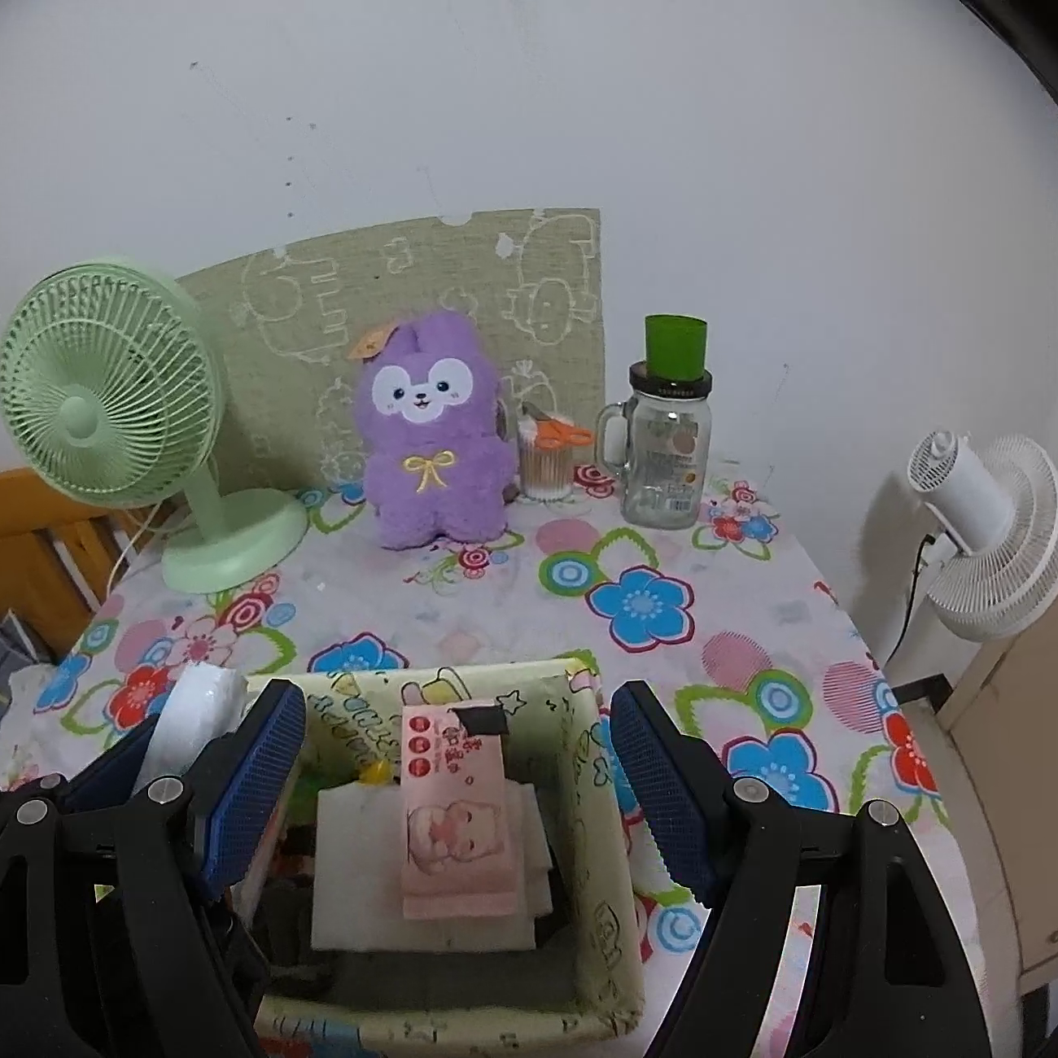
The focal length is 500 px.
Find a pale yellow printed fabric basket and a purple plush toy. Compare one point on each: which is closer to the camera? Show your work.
Pale yellow printed fabric basket: at (354, 710), depth: about 21.9 cm
Purple plush toy: at (440, 468), depth: about 42.0 cm
Compare the depths: 21.9 < 42.0
Closer to the camera: pale yellow printed fabric basket
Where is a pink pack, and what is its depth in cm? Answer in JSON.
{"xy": [458, 868], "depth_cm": 14.9}
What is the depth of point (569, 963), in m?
0.169
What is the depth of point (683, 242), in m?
0.396
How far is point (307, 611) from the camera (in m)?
0.404
